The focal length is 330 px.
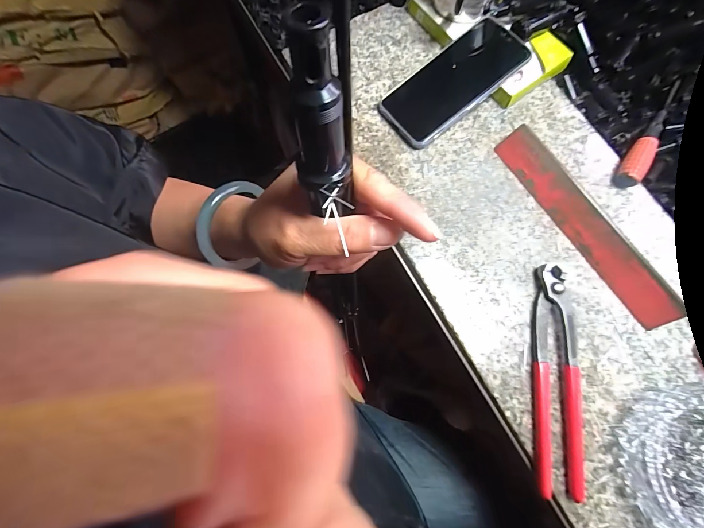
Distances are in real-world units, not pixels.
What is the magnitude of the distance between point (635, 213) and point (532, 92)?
0.570ft

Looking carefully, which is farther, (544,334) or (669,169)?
(669,169)

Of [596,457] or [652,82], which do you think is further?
[652,82]

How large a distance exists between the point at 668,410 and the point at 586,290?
0.386 ft

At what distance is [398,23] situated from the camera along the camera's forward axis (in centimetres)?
40.6

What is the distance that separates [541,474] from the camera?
27.4 cm

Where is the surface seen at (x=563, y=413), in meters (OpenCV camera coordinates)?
(0.189, 0.134, 0.291)

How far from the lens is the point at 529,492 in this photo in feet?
1.37

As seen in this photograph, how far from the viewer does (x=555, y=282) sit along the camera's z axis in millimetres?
306

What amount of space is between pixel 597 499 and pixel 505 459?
199 millimetres

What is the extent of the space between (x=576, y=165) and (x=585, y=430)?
0.872 feet

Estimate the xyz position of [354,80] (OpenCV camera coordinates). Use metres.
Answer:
(0.003, -0.218, 0.387)

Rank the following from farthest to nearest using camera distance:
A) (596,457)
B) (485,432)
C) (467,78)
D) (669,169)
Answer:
(485,432), (467,78), (669,169), (596,457)

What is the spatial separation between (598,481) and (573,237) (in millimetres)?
220

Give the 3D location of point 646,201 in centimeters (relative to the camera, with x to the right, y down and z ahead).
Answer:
(30.8, -6.6, 34.0)

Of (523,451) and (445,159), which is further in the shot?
(445,159)

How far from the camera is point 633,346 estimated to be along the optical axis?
1.003 feet

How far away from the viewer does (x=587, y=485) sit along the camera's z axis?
0.912 feet

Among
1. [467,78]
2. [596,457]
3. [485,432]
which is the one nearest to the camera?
[596,457]

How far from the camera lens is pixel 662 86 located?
1.185ft

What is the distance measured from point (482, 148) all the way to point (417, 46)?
0.16m

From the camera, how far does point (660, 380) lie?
29.7cm

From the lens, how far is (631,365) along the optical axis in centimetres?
30.1
